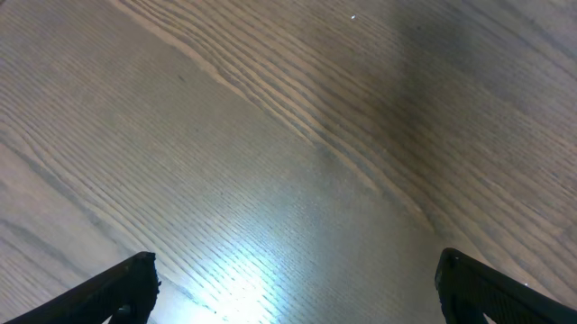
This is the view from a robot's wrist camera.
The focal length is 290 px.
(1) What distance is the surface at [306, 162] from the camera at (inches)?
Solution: Close to 11.1 in.
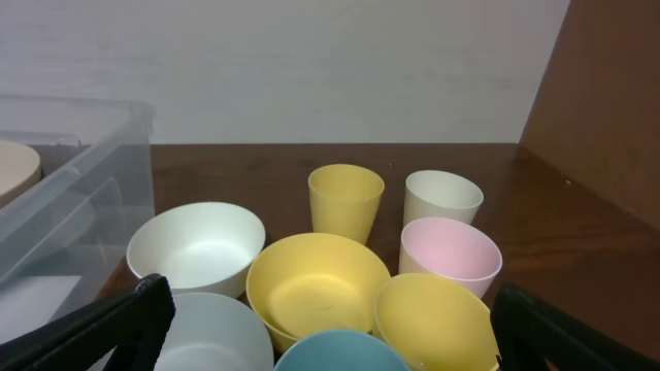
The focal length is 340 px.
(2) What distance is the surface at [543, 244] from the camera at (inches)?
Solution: Close to 16.2 in.
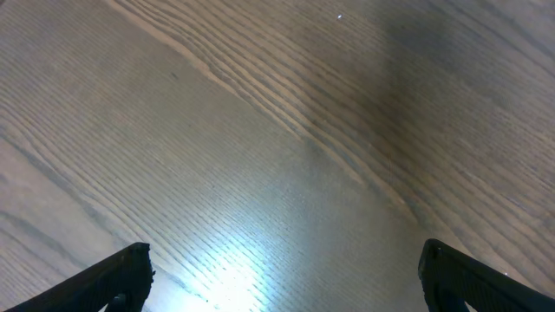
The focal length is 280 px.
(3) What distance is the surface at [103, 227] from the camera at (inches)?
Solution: Close to 11.4 in.
